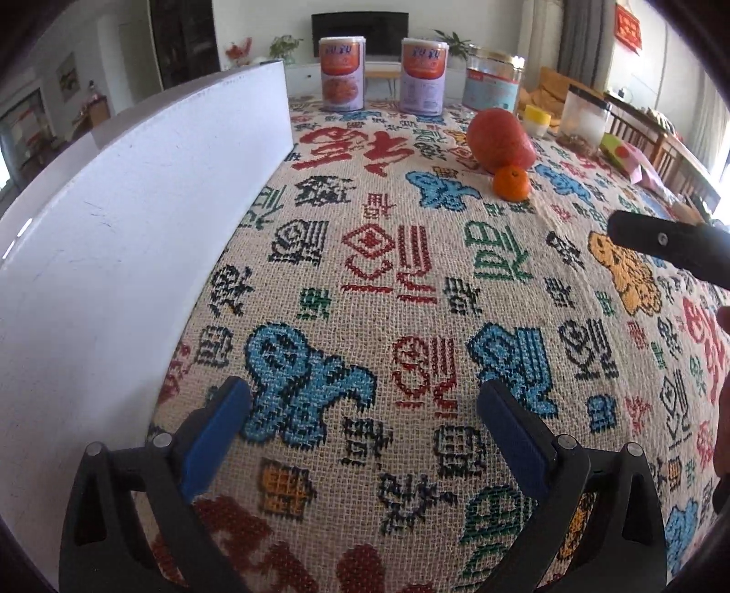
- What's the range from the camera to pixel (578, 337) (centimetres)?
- The estimated depth of pixel (578, 337) from the camera is 12.4 cm.
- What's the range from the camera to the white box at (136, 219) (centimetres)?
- The estimated depth of the white box at (136, 219) from the camera is 8.6 cm.
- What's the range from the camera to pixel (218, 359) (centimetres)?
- The estimated depth of pixel (218, 359) from the camera is 12.1 cm.
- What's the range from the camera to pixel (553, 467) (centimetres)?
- The estimated depth of pixel (553, 467) from the camera is 5.5 cm.
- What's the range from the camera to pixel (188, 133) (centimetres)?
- The estimated depth of pixel (188, 133) from the camera is 10.4 cm.
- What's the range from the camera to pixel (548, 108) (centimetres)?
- The estimated depth of pixel (548, 108) from the camera is 126.7 cm.
